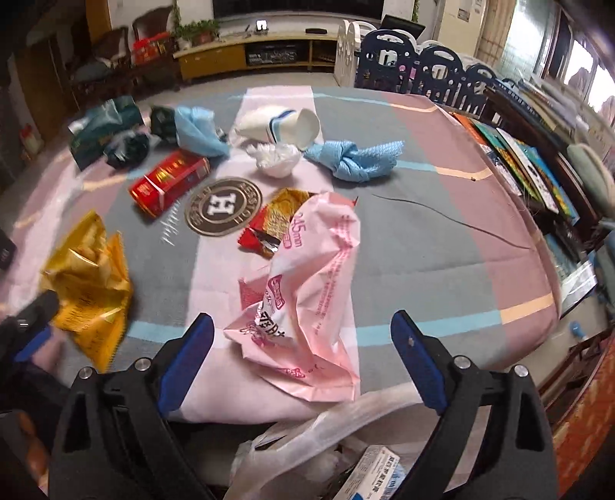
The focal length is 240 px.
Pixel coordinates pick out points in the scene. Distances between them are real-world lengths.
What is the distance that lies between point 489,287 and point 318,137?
0.28 meters

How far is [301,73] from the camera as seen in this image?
1.75 m

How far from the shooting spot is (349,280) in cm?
12.5

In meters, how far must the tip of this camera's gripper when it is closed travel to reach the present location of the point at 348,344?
0.06

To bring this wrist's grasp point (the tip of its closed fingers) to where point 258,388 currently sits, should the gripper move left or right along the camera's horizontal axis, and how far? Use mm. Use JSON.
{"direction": "left", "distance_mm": 33}

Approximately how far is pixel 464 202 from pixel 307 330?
25.3cm

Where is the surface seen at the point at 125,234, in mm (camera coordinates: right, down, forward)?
(-199, -17, 207)

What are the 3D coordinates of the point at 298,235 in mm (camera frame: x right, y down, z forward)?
(-3, -8, 127)

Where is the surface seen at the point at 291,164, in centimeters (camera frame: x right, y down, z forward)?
(-1.2, -8.4, 22.3)

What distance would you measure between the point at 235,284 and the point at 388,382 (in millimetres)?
140

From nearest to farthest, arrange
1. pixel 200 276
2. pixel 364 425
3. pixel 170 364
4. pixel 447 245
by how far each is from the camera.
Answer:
1. pixel 170 364
2. pixel 364 425
3. pixel 200 276
4. pixel 447 245

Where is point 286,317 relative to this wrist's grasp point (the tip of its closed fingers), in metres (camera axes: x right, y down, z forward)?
(-0.011, 0.000, -0.004)

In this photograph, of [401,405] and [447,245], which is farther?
[447,245]

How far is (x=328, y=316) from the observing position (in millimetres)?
123

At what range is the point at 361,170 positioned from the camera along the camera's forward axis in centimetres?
23.5

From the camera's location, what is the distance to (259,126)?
0.836 ft

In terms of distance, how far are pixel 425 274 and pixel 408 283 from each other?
22 millimetres

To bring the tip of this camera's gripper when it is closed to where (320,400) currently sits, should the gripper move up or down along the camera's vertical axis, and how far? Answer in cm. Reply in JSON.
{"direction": "down", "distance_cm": 6.2}

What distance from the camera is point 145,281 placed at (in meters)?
0.18

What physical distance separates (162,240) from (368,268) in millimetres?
196

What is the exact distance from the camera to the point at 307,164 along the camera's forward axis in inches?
10.35

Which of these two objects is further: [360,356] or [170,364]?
[360,356]

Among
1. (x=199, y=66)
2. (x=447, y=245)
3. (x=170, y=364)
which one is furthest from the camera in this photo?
(x=199, y=66)

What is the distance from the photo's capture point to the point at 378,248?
0.672ft

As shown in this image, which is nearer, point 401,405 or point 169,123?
point 401,405

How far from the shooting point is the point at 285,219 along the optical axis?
196mm

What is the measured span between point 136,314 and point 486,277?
1.098 feet
